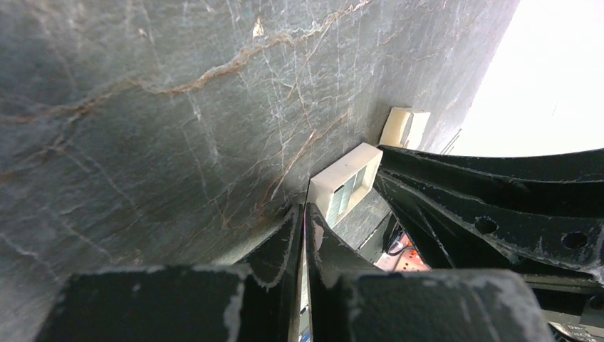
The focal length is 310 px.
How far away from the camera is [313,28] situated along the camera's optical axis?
3.89 inches

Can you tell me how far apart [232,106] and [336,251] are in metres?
0.05

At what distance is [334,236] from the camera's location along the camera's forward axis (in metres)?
0.10

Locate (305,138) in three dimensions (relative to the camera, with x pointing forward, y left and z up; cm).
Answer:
(12.6, 0.1, 1.4)

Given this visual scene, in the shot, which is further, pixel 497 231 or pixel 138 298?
pixel 497 231

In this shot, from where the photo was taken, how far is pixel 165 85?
2.60 inches

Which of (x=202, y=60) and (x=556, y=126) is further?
(x=556, y=126)

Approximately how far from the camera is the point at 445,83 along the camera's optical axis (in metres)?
0.31

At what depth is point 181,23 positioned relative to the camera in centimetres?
6.3

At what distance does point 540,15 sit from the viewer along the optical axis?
535 mm

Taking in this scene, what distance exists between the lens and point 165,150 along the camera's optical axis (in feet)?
0.24

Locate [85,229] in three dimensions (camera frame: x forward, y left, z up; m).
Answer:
(0.066, 0.048, -0.012)

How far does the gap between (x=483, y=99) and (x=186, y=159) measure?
70.1cm

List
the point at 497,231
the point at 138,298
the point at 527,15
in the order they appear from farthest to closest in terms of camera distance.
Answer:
the point at 527,15
the point at 497,231
the point at 138,298

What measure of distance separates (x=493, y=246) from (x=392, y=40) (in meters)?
0.11

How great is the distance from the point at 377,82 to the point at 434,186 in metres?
0.07

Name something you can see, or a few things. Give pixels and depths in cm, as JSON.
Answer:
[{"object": "tray", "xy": [348, 162], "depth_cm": 16.4}]

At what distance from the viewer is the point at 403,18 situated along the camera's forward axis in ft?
0.50
